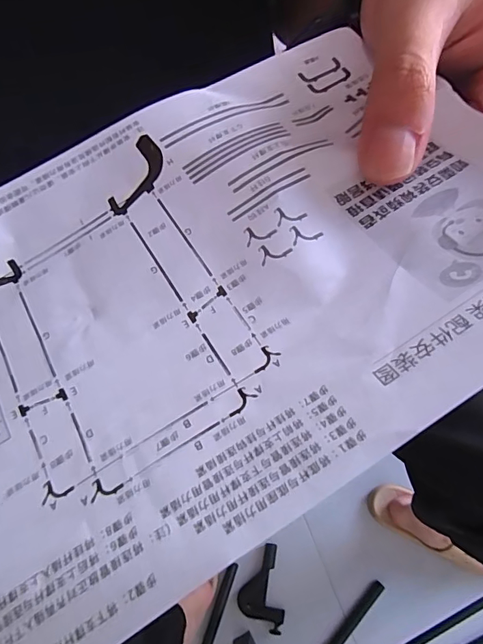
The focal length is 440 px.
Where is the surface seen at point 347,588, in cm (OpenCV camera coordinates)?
(21.4, 54.3, 85.9)

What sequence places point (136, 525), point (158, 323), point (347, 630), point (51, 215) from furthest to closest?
point (347, 630) > point (51, 215) > point (158, 323) > point (136, 525)

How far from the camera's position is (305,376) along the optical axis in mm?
106

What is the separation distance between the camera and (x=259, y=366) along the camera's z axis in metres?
0.112

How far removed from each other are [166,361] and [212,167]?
0.064 metres

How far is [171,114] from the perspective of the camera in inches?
6.12

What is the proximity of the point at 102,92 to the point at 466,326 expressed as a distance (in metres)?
0.253

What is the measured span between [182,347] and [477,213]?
0.087 m

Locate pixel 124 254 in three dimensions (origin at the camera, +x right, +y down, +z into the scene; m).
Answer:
(-0.035, -0.020, 0.137)

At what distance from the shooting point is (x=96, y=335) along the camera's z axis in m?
0.125

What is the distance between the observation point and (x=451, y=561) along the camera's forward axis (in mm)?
828

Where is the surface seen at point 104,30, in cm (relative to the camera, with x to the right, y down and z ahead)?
(-7.5, -15.9, 25.7)

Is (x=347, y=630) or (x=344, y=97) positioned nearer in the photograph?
(x=344, y=97)

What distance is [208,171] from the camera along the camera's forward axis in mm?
141

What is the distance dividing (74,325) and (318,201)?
0.079 metres

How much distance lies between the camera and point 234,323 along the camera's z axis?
12.0 cm

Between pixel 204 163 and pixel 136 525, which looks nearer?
pixel 136 525

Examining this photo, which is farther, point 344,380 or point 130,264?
point 130,264

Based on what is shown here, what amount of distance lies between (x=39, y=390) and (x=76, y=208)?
6.0 cm

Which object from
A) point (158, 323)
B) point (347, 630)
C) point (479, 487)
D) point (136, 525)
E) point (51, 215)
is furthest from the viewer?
point (347, 630)

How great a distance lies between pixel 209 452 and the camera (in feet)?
0.331

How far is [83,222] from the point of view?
0.477 feet

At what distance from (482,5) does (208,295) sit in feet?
0.407
